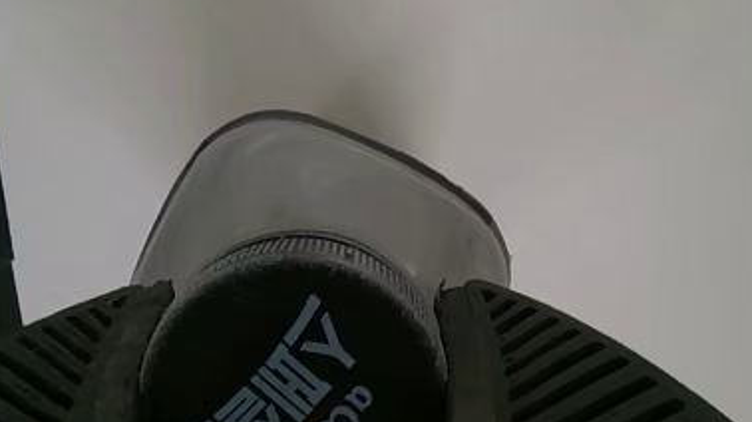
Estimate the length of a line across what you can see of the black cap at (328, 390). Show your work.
Actual span ≈ 3.6 cm
Edges: (142, 390), (442, 390)
Span in the image = 442 - 142 = 300 px
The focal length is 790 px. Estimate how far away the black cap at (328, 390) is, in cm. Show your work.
Depth = focal length · actual span / span in the image = 790 · 3.6 / 300 = 9.5 cm
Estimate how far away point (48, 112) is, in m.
0.25
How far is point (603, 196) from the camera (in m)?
0.27
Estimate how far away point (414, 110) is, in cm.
25.7
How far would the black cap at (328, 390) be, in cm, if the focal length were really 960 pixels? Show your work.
Depth = focal length · actual span / span in the image = 960 · 3.6 / 300 = 11.5 cm
